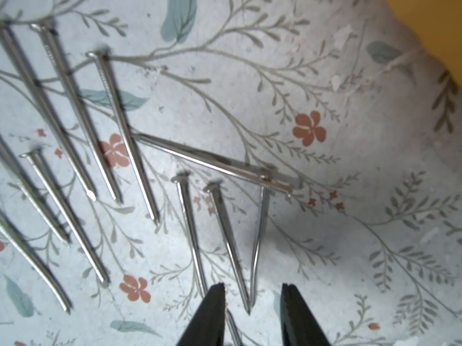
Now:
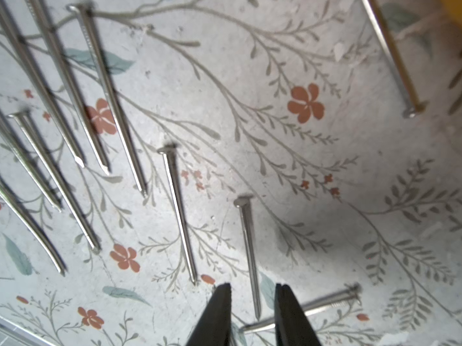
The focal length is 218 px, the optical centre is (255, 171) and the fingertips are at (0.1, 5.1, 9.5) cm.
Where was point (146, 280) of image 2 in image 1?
[157, 310]
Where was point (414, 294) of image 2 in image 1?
[420, 298]
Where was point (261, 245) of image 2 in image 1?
[273, 263]
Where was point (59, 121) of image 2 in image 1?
[72, 157]
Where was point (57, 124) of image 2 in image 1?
[69, 159]
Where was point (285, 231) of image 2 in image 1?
[296, 247]
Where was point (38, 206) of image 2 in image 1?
[44, 242]
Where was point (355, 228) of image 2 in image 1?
[360, 240]
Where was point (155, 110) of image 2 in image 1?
[168, 142]
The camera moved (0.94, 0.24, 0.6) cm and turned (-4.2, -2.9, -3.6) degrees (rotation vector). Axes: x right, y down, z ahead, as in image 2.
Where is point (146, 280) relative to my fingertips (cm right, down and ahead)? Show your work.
Match in image 1: (157, 310)
Lens distortion: small
Without the rotation = (157, 310) rotated by (4.2, 2.9, 3.6) degrees = (166, 280)
Parallax in x = 166 - 146 = 20 px
Pixels from centre = 166 - 255 = -89 px
Depth = (focal length * move right - pixels from centre * move ahead) / parallax = (218 * 0.94 - (-89) * 0.6) / 20 = (204.92 - (-53.4)) / 20 = 258.32 / 20 = 12.9 cm
Right of the camera ~ -6.4 cm
Down from the camera ~ 6.0 cm
Offset = (right, down, depth) - fingertips = (-6.4, 6.0, 12.9) - (0.1, 5.1, 9.5) = (-6.5, 0.9, 3.4) cm
Between the fingers? no
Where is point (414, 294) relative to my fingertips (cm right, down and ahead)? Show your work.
Match in image 1: (420, 298)
Lens distortion: small
Without the rotation = (420, 298) rotated by (4.2, 2.9, 3.6) degrees = (423, 292)
Parallax in x = 423 - 414 = 9 px, too small to triangulate
Depth ~ 11.1 cm
Right of the camera ~ 8.1 cm
Down from the camera ~ 5.9 cm
Offset = (right, down, depth) - fingertips = (8.1, 5.9, 11.1) - (0.1, 5.1, 9.5) = (8.0, 0.8, 1.6) cm
Between the fingers? no
